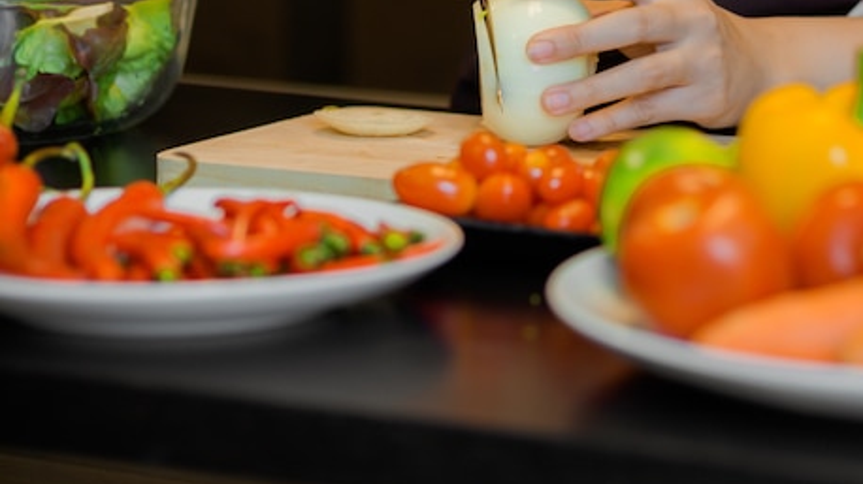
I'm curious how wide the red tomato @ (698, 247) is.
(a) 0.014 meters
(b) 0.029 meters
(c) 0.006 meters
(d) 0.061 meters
d
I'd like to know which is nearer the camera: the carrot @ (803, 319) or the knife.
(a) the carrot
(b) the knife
a
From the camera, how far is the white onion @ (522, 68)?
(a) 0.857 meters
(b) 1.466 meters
b
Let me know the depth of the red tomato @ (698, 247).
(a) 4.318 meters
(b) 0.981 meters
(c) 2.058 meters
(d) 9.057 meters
b
